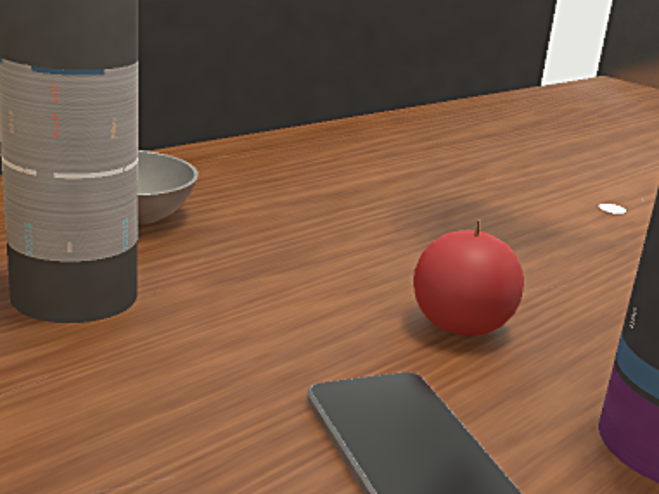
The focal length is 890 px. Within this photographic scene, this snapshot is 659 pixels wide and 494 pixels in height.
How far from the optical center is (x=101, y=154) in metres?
0.50

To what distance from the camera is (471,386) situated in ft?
1.66

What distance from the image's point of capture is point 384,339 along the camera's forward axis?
21.55 inches

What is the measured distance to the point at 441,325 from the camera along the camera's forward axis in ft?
1.79

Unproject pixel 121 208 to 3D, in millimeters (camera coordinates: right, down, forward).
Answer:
(-120, -22, 523)

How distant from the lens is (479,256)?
0.53 m

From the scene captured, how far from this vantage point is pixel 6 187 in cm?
51.4

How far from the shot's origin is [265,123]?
3.693 feet

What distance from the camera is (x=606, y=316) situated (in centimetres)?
60.6

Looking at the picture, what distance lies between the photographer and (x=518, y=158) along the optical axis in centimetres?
95.8
